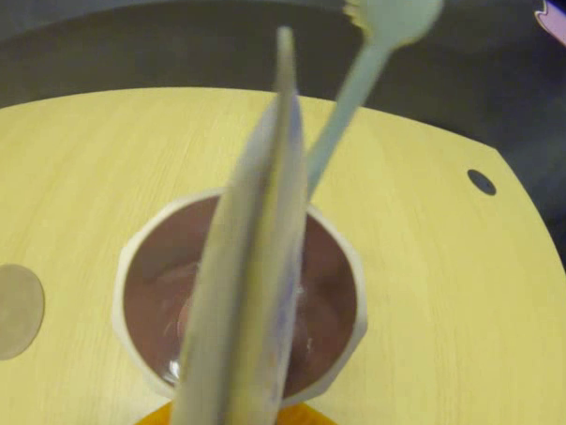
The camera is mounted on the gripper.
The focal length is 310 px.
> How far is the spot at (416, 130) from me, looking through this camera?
~43.5 cm
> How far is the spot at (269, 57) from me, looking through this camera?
~38.4 cm
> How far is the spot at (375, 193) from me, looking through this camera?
~31.2 cm
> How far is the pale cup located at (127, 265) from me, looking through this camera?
~8.1 cm
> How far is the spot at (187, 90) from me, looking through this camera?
~40.9 cm
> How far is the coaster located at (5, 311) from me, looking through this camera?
~15.3 cm
